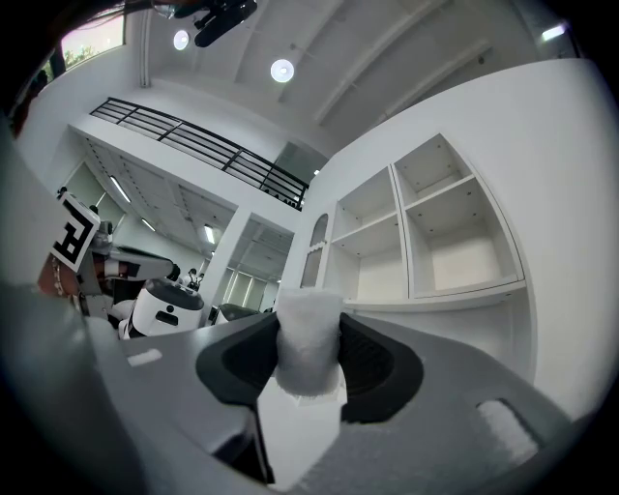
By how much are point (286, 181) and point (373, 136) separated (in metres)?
1.802

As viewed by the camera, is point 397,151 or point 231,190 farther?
point 231,190

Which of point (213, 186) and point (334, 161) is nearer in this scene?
point (213, 186)

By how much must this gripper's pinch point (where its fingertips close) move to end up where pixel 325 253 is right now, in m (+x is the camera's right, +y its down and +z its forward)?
(0.089, 0.000, 0.650)

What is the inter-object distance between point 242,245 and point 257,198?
1771 millimetres

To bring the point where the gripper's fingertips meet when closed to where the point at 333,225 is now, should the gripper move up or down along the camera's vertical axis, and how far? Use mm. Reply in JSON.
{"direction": "up", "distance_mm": 155}

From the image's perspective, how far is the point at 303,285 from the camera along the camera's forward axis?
2.684 ft

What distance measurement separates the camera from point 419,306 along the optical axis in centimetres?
35.6

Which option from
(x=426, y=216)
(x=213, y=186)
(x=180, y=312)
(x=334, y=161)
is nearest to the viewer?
(x=426, y=216)

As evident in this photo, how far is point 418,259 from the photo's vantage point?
397 millimetres

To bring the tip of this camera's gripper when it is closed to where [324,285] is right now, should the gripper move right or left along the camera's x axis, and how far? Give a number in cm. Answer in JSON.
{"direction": "right", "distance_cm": 7.7}

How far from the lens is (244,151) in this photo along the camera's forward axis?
235.2cm

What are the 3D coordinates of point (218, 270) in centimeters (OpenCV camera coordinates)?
(-110.5, 32.1, 158.8)

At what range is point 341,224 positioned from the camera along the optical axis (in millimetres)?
861

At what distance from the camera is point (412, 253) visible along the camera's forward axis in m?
0.382

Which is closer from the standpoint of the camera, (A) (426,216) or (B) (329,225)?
(A) (426,216)

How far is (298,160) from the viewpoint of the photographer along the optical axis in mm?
3730

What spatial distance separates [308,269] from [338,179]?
127.9 cm

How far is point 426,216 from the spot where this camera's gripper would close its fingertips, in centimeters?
56.3

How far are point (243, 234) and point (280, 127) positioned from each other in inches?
106.91

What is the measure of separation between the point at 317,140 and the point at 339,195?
3066 mm

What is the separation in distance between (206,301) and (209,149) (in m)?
2.470

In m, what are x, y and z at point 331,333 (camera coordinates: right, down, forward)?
(0.016, 0.066, 0.097)

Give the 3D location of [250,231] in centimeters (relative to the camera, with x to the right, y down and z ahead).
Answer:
(-116.2, -24.1, 278.1)

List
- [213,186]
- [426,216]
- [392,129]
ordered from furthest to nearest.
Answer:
[213,186] → [392,129] → [426,216]

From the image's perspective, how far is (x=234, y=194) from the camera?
1.938 metres

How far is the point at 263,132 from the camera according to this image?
2943 mm
